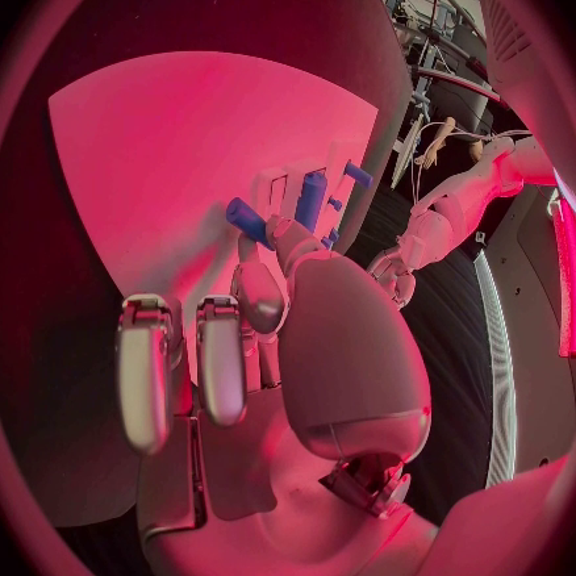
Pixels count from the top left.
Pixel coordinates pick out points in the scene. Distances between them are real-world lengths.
1. What's the spatial distance between the spot at pixel <171, 157> and the spot at pixel <205, 170>? No need to be exact.
Approximately 23 millimetres.
2. is the spot at pixel <250, 115> further away than 200 millimetres from cam
no
3. Ranking the spot at pixel <217, 166> and the spot at pixel <171, 157> by distance from the camera, which comes out farther?
The spot at pixel <217, 166>.
4. Which of the two, the spot at pixel <266, 165> or the spot at pixel <205, 170>, is further from the camera?
The spot at pixel <266, 165>, by depth.
5. depth of the spot at pixel <287, 90>
No need to be exact.
It's 98 millimetres away.
6. Tell me how far into the scene the spot at pixel <220, 250> sits, measured from the camera. No need to be exact.
Its depth is about 133 millimetres.
7. Using depth, how far is the spot at pixel <266, 165> from the spot at pixel <287, 90>? No need to be exact.
About 50 millimetres.
